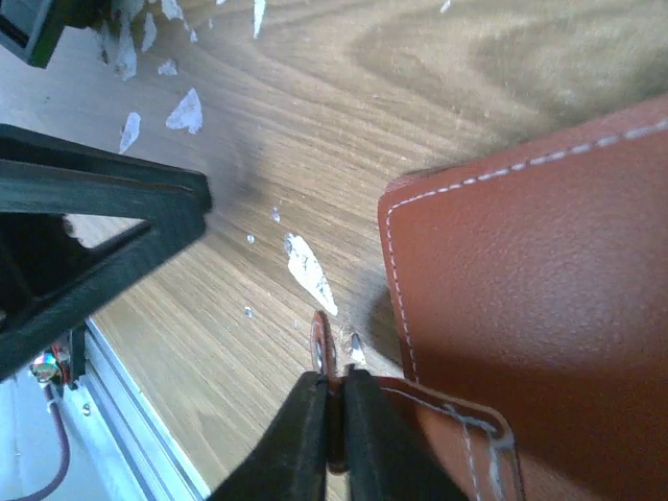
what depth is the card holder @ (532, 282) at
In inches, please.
The card holder @ (532, 282) sits about 2.7 in away.
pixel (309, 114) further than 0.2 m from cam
no
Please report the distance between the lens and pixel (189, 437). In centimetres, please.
20.8 cm, roughly.
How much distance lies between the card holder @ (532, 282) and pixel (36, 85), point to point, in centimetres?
Straight line: 44.3 cm.
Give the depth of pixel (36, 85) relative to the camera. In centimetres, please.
The depth is 35.8 cm.
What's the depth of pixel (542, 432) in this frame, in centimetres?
Approximately 7.0 cm.
